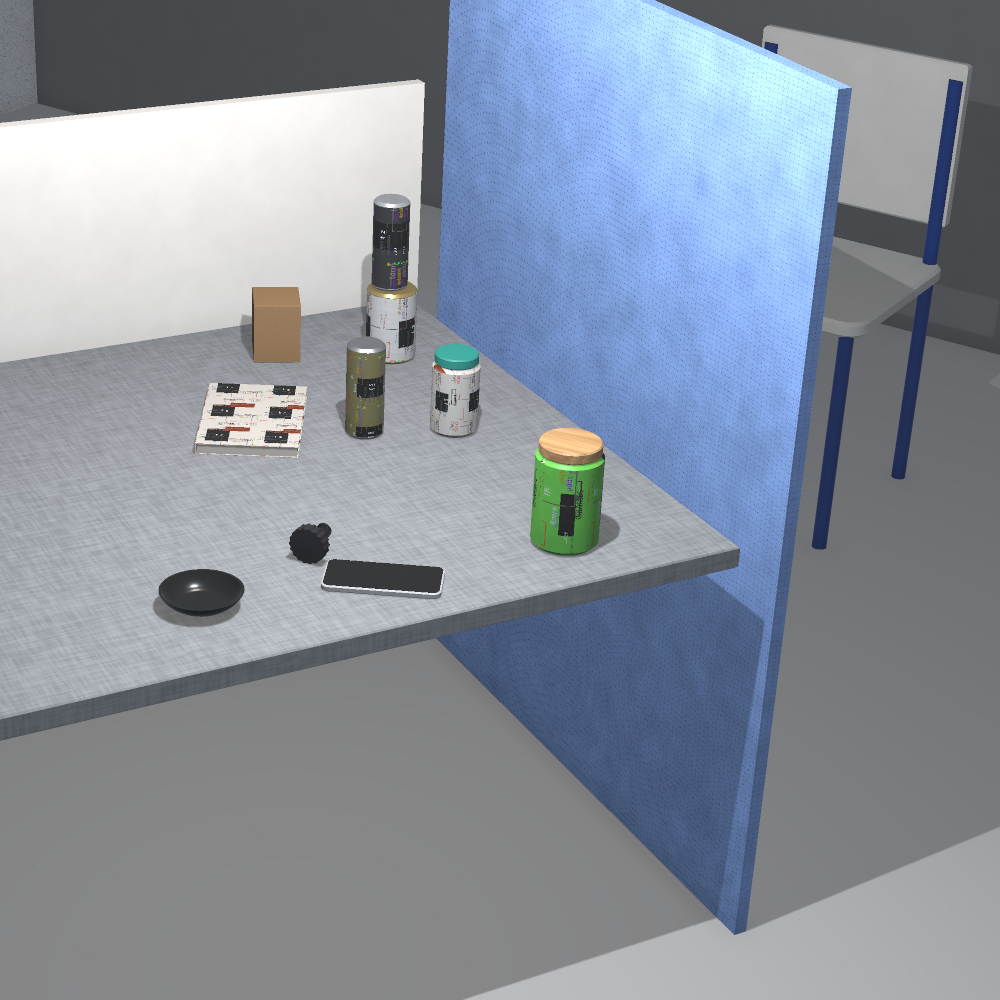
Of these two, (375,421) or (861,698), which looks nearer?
(375,421)

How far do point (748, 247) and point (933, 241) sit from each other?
5.099 ft

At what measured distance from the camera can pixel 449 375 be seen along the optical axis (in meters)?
2.98

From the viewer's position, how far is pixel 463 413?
9.864 ft

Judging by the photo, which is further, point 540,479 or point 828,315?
point 828,315

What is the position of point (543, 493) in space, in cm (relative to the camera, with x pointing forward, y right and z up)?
(270.4, 5.4, 0.8)

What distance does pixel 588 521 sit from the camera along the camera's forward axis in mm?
2717

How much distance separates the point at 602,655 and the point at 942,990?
68.5 cm

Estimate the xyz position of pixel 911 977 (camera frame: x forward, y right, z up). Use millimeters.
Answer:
(3015, 565, -656)

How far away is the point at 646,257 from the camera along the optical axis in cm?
296.0

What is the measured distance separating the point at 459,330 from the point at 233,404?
548mm

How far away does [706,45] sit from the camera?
9.016 ft

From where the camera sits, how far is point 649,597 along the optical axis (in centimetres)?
311.6

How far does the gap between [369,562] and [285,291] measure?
0.70 metres

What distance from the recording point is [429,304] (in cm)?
514.8

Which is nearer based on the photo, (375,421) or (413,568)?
(413,568)

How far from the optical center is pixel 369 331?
3.23 m
